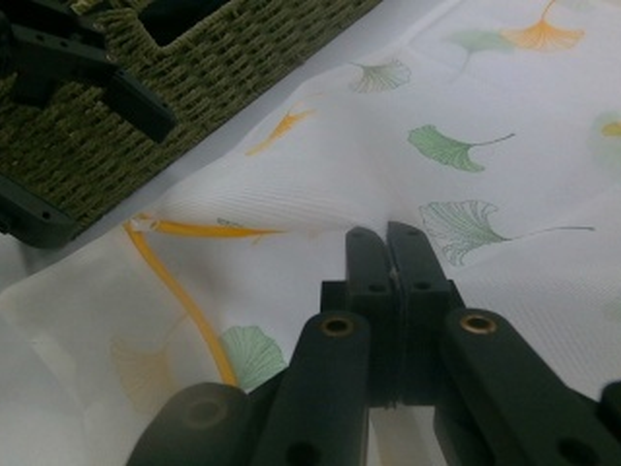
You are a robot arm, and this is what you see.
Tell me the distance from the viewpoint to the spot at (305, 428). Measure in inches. 2.1 inches
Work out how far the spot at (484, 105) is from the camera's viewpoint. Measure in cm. 26.2 centimetres
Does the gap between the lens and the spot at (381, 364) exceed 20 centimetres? nope
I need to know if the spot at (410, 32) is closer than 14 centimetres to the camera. nope
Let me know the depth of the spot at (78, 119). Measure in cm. 30.3 centimetres
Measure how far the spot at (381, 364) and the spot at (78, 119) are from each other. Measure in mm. 299 millimetres
